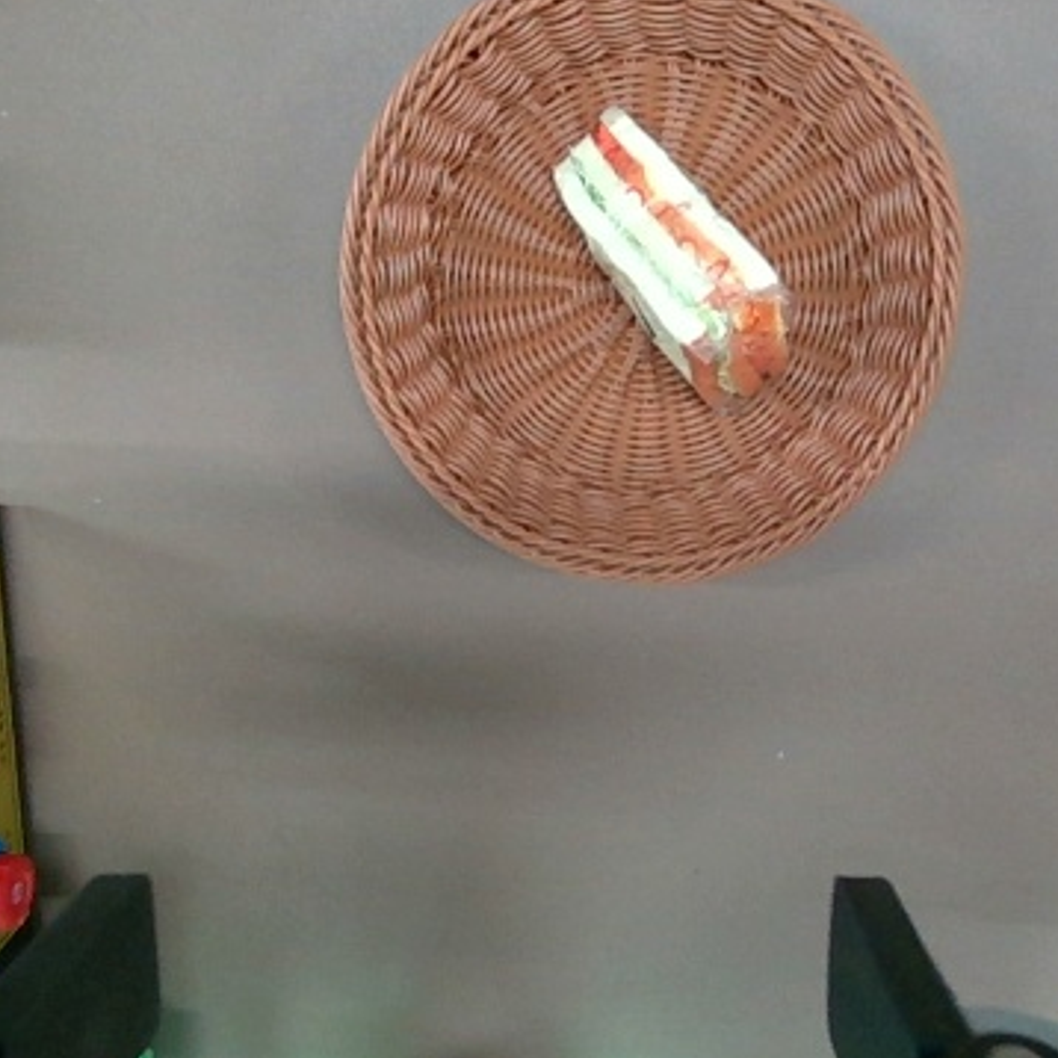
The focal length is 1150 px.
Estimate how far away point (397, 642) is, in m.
0.65
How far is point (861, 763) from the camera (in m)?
0.66
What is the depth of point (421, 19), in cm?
56.6
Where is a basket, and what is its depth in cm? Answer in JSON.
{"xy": [524, 394], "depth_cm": 59.9}
